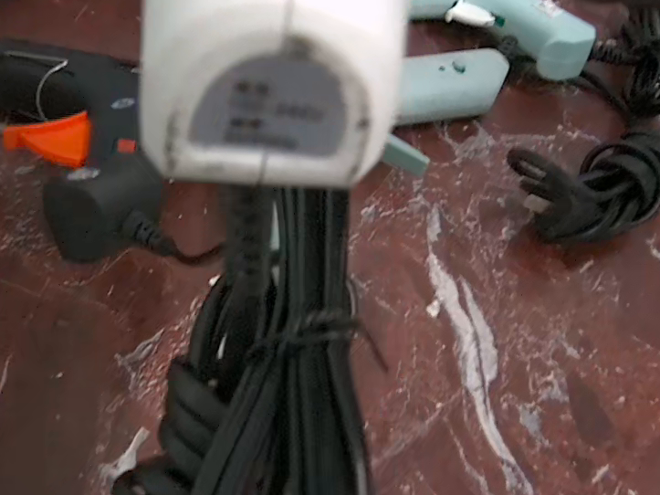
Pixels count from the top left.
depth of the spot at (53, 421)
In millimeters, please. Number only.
235
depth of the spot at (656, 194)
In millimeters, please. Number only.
324
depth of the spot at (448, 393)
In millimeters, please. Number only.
274
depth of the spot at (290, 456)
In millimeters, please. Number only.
89
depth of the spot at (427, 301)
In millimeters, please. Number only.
296
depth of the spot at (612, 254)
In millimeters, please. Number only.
329
